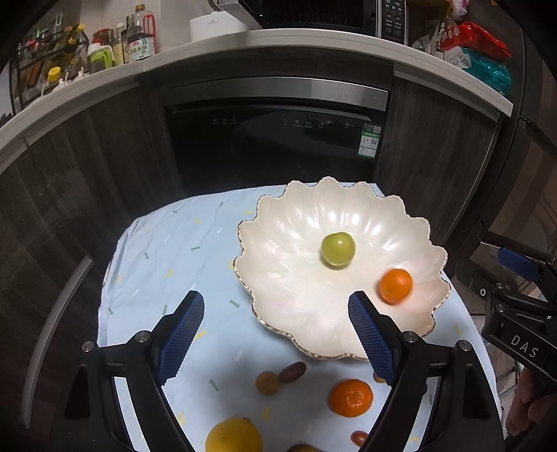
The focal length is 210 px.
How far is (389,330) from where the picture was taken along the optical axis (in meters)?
0.073

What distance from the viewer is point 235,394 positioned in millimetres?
186

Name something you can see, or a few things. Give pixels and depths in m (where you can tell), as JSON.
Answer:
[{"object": "green fruit", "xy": [337, 249], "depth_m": 0.275}, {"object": "small brownish round fruit", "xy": [267, 382], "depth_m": 0.183}, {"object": "dark red oblong fruit", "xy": [292, 372], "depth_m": 0.195}, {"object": "yellow lemon", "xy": [233, 436]}, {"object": "white scalloped bowl", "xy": [296, 306], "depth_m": 0.253}, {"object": "pale blue cloth", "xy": [167, 250], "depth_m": 0.324}]

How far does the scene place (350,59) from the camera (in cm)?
30.8

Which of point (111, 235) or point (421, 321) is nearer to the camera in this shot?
point (421, 321)

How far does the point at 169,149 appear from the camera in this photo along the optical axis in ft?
1.890

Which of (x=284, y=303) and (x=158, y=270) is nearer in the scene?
(x=284, y=303)

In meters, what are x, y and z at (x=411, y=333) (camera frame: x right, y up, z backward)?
(0.056, -0.040, -0.069)

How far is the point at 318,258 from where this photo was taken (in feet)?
1.019

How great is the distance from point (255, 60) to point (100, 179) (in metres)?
0.461

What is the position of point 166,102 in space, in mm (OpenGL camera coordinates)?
(-308, 378, -461)

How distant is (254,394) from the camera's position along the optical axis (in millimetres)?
187

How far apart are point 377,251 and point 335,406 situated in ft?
0.779

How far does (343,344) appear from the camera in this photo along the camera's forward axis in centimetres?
20.6

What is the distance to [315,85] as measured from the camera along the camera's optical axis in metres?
0.371

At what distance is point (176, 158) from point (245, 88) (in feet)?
1.074

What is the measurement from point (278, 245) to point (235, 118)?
0.366 metres

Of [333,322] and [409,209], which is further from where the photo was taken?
[409,209]
